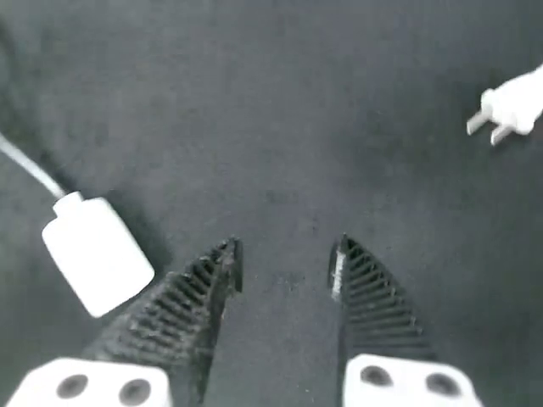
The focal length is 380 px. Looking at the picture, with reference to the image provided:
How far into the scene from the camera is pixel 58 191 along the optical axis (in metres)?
0.192

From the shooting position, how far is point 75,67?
0.599 feet

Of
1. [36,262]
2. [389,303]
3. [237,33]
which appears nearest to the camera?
[389,303]

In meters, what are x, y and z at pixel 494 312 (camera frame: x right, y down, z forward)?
(0.119, 0.060, 0.203)

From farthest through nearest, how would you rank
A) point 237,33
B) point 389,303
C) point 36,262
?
1. point 36,262
2. point 237,33
3. point 389,303

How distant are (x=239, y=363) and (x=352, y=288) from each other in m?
0.131

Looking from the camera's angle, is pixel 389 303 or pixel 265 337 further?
pixel 265 337

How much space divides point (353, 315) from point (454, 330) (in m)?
0.141

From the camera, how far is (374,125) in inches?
7.32

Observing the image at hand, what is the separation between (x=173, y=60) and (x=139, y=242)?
0.302 ft

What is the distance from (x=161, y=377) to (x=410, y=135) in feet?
0.518

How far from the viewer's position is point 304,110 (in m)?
0.185

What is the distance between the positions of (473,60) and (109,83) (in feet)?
0.562

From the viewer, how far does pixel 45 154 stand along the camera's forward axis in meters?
0.191

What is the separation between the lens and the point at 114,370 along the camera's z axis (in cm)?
7.4

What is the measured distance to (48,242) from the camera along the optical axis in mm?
182

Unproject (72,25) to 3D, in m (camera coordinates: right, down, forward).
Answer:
(-0.090, -0.080, 0.179)

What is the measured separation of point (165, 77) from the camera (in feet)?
0.600

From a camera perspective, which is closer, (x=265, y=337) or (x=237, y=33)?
(x=237, y=33)

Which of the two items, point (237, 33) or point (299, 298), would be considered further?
point (299, 298)

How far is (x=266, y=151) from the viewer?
18.9 centimetres

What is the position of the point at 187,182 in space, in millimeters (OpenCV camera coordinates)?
(-39, -8, 193)

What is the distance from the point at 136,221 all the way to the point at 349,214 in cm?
10.9
